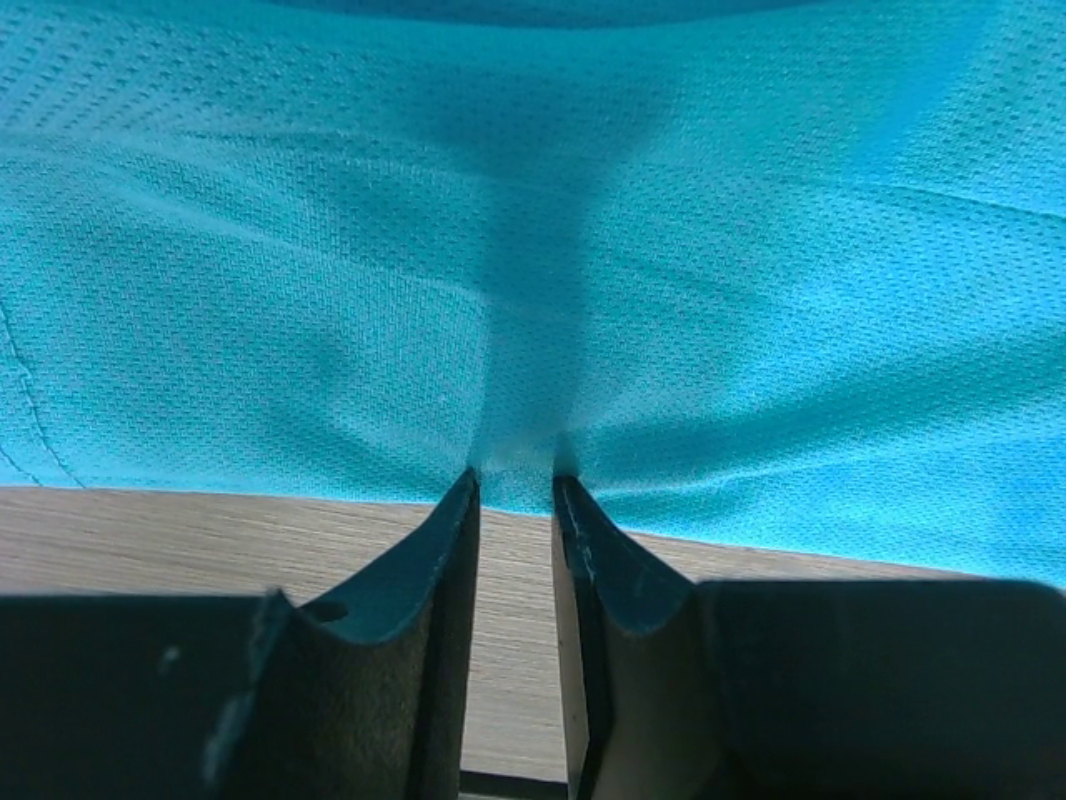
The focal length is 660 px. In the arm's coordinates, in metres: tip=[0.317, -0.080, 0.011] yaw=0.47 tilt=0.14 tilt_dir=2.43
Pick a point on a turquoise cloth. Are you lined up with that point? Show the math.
Turquoise cloth: pixel (723, 259)
Going straight down, the gripper lands at: (519, 483)
Error right in the image: about 0.033 m
Error up in the image: about 0.063 m
Image right, in the arm's axes = (cos(yaw), sin(yaw)) = (cos(0.47), sin(0.47)) = (0.892, 0.453)
Image up, in the arm's axes = (-sin(yaw), cos(yaw)) = (-0.453, 0.892)
Move = error right * image right + error up * image up = 0.033 * (0.892, 0.453) + 0.063 * (-0.453, 0.892) = (0.001, 0.071) m
New position = tip + move = (0.317, -0.080) + (0.001, 0.071) = (0.318, -0.009) m
Distance to move = sqrt(0.001^2 + 0.071^2) = 0.071 m
Lined up (within 0.02 m)? 0.071 >= 0.02, so no
